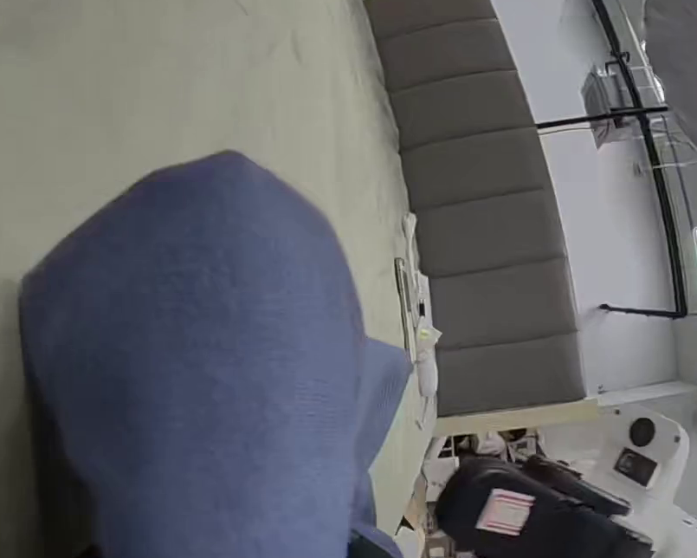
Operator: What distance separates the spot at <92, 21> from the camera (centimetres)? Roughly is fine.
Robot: 10
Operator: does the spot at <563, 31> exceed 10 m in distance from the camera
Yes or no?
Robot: No
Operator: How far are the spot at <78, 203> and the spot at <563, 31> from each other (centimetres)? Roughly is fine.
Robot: 866
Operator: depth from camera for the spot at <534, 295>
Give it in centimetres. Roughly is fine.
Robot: 107
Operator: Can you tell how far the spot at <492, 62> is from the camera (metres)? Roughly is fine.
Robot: 1.14
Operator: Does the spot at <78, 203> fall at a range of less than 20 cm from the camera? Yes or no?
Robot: Yes
